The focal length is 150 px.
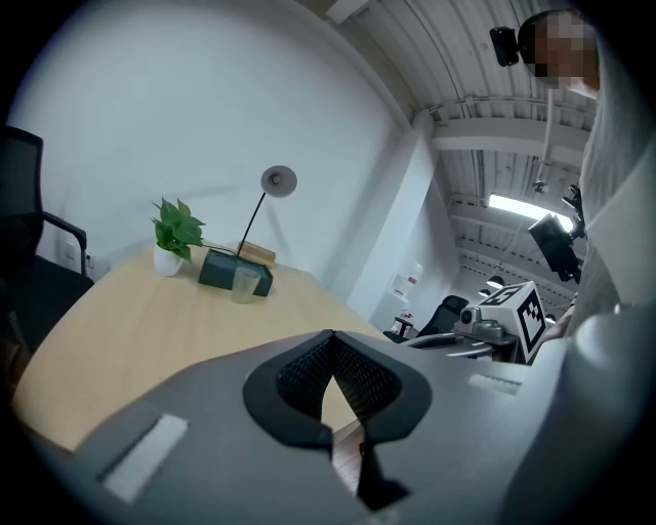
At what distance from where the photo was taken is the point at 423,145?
4.125 feet

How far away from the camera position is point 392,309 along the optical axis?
1.667 metres

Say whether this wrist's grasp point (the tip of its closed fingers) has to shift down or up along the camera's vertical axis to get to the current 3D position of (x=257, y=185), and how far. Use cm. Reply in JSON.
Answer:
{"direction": "up", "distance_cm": 50.9}

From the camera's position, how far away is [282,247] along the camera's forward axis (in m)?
1.065

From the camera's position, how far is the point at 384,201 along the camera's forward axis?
51.48 inches

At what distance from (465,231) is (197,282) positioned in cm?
528.9

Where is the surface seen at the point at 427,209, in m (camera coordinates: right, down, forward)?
(1.555, -0.802, 2.154)

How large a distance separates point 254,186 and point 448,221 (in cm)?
371.8

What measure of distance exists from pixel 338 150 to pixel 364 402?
52.95 inches

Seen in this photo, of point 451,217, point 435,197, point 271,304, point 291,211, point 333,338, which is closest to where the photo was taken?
point 333,338

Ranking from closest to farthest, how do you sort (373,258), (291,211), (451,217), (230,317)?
(230,317), (291,211), (373,258), (451,217)

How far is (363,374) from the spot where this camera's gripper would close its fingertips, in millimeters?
42

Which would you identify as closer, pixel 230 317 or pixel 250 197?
pixel 230 317

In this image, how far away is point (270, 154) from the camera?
80.3 centimetres

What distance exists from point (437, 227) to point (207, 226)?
3.314 m

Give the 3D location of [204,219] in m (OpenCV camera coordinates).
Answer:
(-0.711, -0.228, 0.722)

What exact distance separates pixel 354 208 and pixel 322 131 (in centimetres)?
67.0

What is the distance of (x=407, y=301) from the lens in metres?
1.665

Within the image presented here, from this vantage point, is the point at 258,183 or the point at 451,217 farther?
the point at 451,217

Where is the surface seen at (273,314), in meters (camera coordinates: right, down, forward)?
(-0.182, 0.174, 0.464)

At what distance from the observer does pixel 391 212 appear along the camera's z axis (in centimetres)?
126.0

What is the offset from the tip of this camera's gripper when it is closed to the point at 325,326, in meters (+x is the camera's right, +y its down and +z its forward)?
(-0.025, 0.194, 0.437)

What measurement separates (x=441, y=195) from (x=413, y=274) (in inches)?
62.53

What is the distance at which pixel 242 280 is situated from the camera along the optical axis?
41.0 cm

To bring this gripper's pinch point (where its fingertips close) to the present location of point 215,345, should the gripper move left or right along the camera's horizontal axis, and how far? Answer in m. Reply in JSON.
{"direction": "left", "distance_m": 0.238}

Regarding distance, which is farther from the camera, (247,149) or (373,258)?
(373,258)

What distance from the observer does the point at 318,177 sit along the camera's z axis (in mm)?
1038
